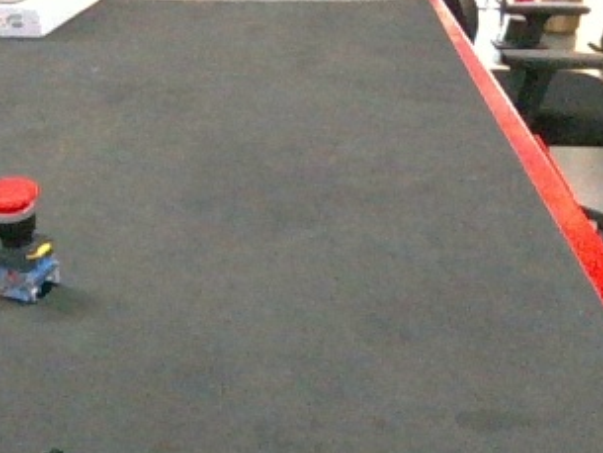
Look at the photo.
1. Relative to the spot at x=54, y=440, how far back does the spot at x=271, y=22 sit?
A. 0.90 meters
B. 0.25 meters
C. 0.39 meters
D. 0.59 meters
A.
2. how far away is the spot at x=586, y=295 from the camera in this shot
A. 0.57 meters
B. 0.26 meters
C. 0.17 meters
D. 0.38 meters
A.
3. Need to know the nearer one: the spot at x=414, y=436 or the spot at x=157, y=26.
A. the spot at x=414, y=436
B. the spot at x=157, y=26
A.
4. How far do you reckon the spot at x=54, y=440 is from the spot at x=131, y=266?
A. 0.31 meters
B. 0.20 meters
B.
5. how far away is the spot at x=131, y=266 from the camera in this shot
A. 0.93 meters
B. 0.60 meters
B.
6. dist the spot at x=586, y=295 to the spot at x=157, y=26?
A. 0.93 meters
B. 0.55 meters
A.
7. Distance of the spot at x=428, y=139 from the lens?
A. 0.86 meters
B. 3.82 meters
C. 1.81 meters
D. 8.04 meters
A.
